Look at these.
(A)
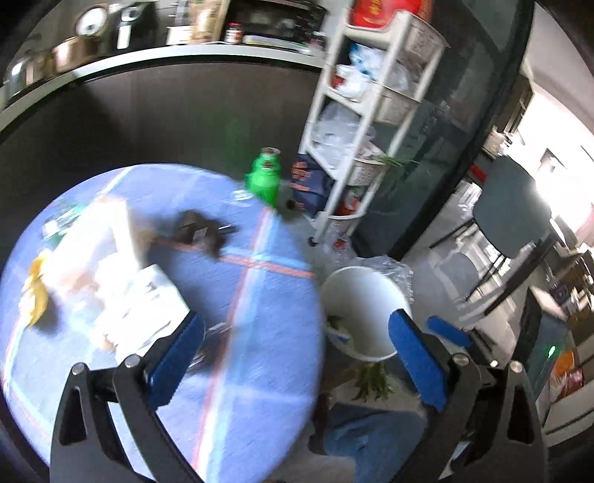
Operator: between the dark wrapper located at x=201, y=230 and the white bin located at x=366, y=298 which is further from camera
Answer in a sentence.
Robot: Between the dark wrapper located at x=201, y=230 and the white bin located at x=366, y=298, the one lying at greater depth is the white bin.
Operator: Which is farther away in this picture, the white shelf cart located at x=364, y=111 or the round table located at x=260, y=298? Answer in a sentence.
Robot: For the white shelf cart located at x=364, y=111 versus the round table located at x=260, y=298, the deeper object is the white shelf cart.
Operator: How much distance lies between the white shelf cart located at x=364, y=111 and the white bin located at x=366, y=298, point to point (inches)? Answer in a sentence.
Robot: The 3D distance between the white shelf cart located at x=364, y=111 and the white bin located at x=366, y=298 comes to 22.7 inches.
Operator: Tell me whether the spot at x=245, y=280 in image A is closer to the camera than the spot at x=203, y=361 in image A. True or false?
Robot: False.
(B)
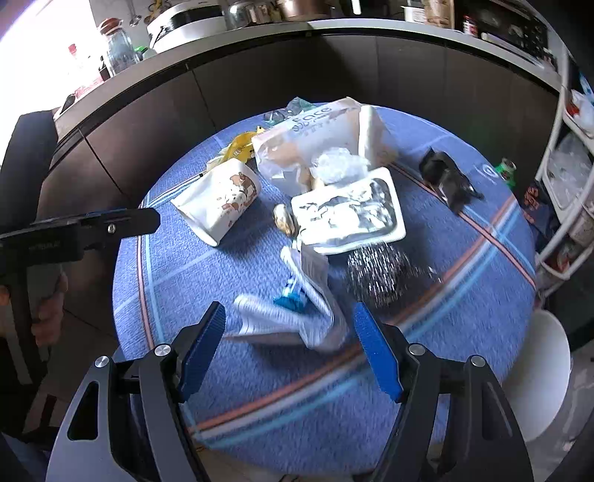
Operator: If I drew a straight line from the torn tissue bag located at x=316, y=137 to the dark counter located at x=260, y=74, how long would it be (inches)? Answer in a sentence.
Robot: Measured point to point, the torn tissue bag located at x=316, y=137 and the dark counter located at x=260, y=74 are 26.4 inches apart.
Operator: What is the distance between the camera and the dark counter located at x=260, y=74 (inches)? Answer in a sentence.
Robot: The distance from the camera to the dark counter located at x=260, y=74 comes out to 24.9 inches.
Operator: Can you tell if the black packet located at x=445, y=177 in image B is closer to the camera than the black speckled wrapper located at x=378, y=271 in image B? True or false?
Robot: False.
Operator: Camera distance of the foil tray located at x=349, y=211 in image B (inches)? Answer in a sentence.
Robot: The foil tray located at x=349, y=211 in image B has a depth from the camera of 7.0 inches.
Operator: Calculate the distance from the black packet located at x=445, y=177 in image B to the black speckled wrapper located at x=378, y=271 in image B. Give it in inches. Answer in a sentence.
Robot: A straight line from the black packet located at x=445, y=177 in image B to the black speckled wrapper located at x=378, y=271 in image B would be 6.1 inches long.
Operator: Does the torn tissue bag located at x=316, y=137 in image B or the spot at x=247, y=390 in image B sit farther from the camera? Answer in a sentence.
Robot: Between the torn tissue bag located at x=316, y=137 in image B and the spot at x=247, y=390 in image B, the greater distance from the camera belongs to the torn tissue bag located at x=316, y=137 in image B.
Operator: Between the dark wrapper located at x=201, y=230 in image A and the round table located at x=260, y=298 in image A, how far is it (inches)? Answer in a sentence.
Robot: The 3D distance between the round table located at x=260, y=298 in image A and the dark wrapper located at x=201, y=230 in image A comes to 4.4 inches.
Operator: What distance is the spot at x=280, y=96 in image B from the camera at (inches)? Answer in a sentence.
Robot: The spot at x=280, y=96 in image B has a depth from the camera of 30.3 inches.
